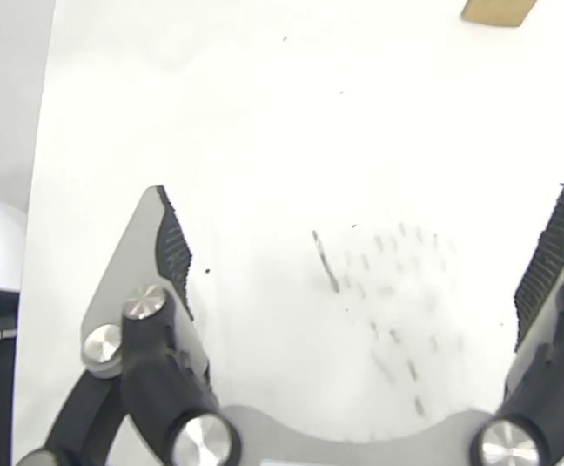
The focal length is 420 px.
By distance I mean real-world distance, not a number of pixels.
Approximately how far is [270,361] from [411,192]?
11.3 centimetres

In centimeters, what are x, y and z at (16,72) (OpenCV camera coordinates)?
(-69.6, -41.9, 110.3)

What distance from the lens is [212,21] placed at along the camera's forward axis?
0.860ft

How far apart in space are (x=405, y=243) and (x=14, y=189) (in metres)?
1.05

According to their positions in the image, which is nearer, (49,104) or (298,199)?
(298,199)

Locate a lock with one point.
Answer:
(506, 2)

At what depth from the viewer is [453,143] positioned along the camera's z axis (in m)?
0.23

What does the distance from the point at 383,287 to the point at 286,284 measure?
0.05 metres

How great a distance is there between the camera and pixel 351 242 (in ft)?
0.71

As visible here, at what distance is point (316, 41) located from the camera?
0.839 feet

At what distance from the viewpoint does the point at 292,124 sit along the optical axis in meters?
0.24

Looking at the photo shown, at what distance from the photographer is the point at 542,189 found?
21.9cm

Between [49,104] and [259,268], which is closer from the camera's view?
[259,268]

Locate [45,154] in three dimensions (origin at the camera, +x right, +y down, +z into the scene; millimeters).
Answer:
(-127, -43, 235)

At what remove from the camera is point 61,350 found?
0.20 m

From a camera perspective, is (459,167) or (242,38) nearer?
(459,167)

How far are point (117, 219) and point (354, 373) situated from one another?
13.8 centimetres

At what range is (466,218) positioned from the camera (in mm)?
216
